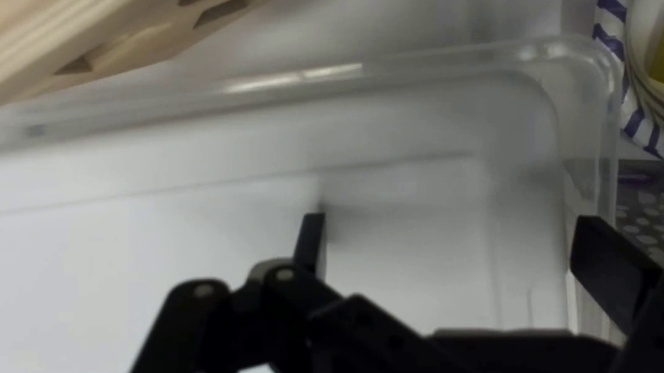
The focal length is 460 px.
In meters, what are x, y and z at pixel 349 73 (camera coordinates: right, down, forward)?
(0.010, -0.064, 0.257)

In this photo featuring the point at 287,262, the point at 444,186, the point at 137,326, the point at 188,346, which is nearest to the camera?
the point at 188,346

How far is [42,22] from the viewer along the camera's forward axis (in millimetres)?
128

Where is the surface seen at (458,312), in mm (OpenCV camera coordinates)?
(45, 45, 162)

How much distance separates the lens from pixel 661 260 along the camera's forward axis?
0.160 m

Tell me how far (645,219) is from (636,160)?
0.188 ft

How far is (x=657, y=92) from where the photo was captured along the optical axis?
9.00 inches

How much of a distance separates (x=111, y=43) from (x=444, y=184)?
0.136 metres

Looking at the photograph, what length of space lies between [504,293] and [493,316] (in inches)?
0.40

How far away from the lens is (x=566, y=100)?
0.145m

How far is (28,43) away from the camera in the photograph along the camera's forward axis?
13.1 centimetres

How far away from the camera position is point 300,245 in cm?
13.4

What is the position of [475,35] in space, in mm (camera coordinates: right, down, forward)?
(75, -78, 232)

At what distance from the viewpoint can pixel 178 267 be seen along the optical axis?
0.172m

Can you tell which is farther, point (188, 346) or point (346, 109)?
point (346, 109)

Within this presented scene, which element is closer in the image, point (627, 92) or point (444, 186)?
point (444, 186)

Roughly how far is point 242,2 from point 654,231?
20.2 cm

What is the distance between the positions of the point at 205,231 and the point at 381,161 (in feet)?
0.222

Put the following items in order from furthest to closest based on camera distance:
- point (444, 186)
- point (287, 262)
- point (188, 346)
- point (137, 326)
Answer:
1. point (137, 326)
2. point (444, 186)
3. point (287, 262)
4. point (188, 346)

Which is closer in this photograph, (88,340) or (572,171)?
(572,171)

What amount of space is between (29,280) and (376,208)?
13.7 cm

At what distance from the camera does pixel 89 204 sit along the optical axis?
0.547 feet

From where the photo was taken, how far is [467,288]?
15.8 centimetres
